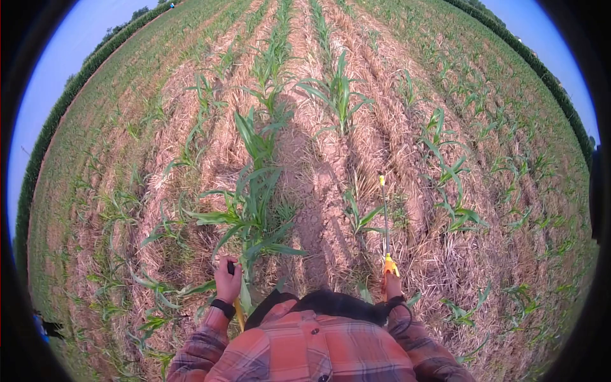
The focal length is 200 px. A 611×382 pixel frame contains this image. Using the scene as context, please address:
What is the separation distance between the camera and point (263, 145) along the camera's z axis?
1.314m

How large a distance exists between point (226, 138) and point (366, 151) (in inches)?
49.68

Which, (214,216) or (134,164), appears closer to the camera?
(214,216)

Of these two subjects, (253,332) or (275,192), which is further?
(275,192)

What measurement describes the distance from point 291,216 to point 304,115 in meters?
0.892

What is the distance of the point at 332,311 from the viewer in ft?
1.198

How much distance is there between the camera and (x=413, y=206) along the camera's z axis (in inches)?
50.95

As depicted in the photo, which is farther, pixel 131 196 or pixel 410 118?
pixel 410 118

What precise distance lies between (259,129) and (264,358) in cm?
169.3

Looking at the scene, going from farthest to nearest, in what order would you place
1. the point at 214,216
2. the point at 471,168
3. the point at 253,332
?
the point at 471,168
the point at 214,216
the point at 253,332

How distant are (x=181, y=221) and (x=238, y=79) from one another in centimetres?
156.5

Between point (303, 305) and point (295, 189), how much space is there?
1.072 m

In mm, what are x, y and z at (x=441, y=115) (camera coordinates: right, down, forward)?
(1169, -697, 1300)

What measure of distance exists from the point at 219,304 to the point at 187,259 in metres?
1.161

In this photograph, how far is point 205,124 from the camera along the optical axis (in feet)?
5.679

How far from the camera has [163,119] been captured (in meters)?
1.706

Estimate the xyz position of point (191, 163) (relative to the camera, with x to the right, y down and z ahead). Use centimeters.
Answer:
(-98.8, -27.9, 145.6)

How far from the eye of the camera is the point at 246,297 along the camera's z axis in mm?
744

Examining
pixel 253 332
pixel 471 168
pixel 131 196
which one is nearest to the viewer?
pixel 253 332

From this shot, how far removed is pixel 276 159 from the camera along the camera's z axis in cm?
154.0

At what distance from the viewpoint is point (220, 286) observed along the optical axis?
1.323 feet

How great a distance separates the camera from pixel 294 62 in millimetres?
2117

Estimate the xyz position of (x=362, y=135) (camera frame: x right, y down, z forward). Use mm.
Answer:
(462, -500, 1527)
